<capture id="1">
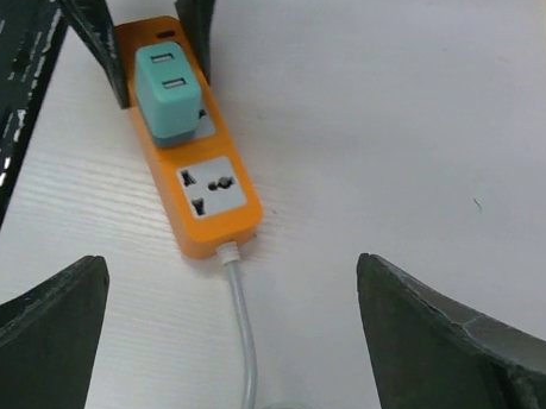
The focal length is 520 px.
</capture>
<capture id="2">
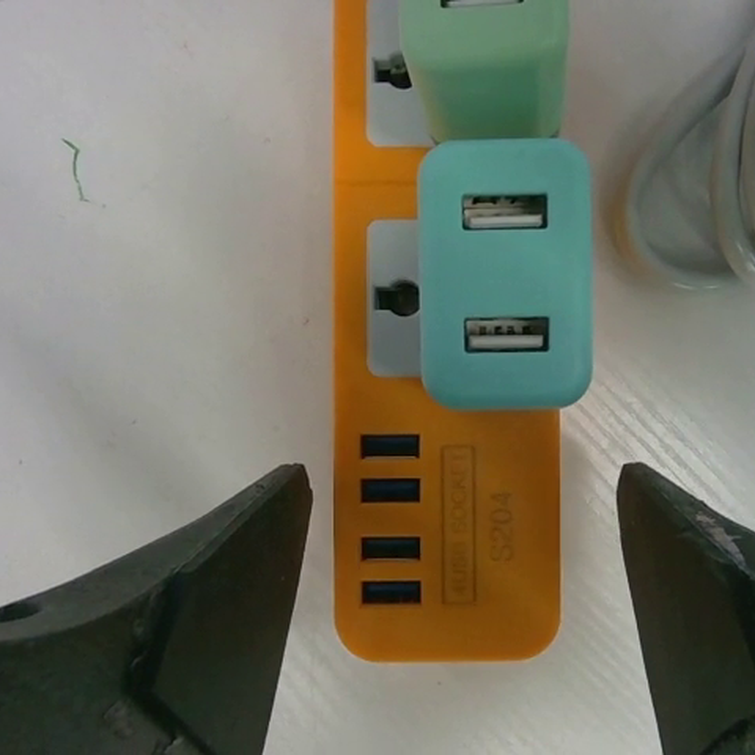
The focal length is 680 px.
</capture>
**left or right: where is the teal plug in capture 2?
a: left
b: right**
b

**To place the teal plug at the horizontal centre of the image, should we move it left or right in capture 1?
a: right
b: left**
a

